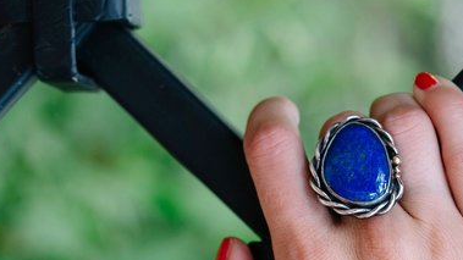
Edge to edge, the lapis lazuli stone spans 2 cm.
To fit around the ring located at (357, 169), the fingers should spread 3 cm.
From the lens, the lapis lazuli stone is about 55 cm away.
